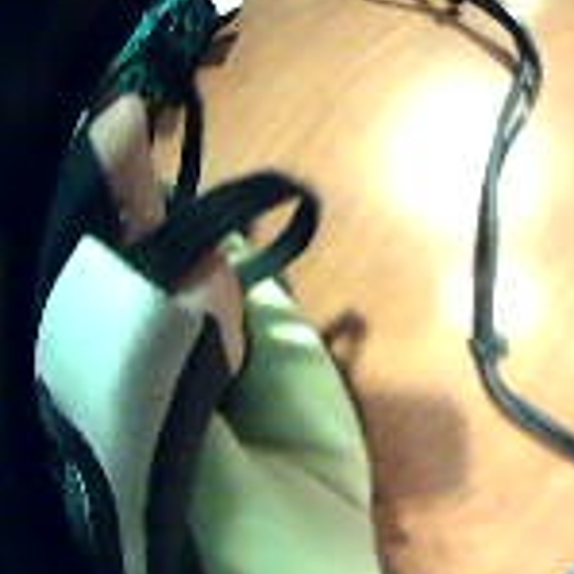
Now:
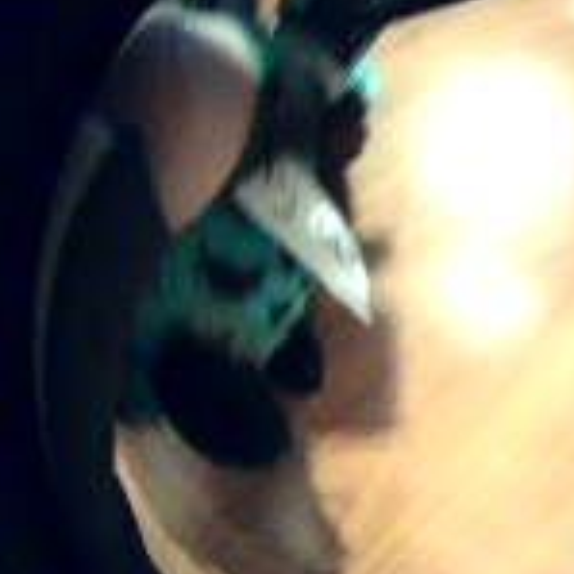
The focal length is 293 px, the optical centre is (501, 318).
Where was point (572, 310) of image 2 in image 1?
[328, 18]
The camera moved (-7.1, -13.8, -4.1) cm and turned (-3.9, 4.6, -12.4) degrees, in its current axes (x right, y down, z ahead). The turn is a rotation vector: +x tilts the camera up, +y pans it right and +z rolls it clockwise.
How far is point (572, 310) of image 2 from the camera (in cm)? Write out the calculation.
In image 1: (328, 18)
Lens distortion: too large to triangulate
Estimated depth ≈ 9.6 cm
